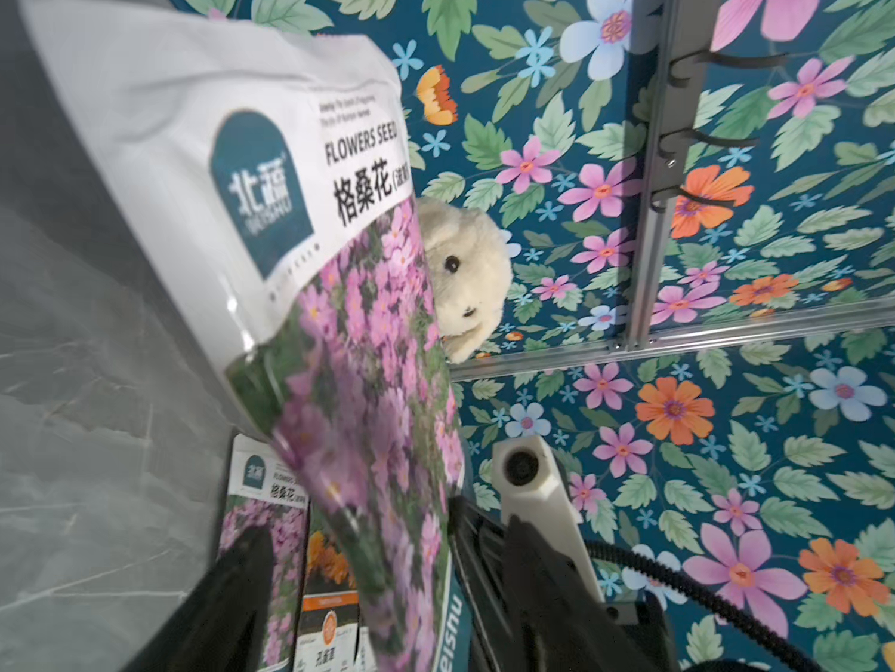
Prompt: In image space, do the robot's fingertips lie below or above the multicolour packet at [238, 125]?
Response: below

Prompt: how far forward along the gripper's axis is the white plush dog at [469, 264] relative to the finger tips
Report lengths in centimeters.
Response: 27.0

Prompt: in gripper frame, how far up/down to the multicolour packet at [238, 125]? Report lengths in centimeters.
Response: 8.4 up

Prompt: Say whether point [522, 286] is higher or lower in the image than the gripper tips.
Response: higher

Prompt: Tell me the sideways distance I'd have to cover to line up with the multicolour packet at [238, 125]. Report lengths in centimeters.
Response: 2.7 left

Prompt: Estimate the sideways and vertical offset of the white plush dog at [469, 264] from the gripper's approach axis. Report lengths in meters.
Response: 0.063 right and 0.033 down

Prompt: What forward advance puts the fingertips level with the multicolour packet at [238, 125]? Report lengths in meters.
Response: 0.013

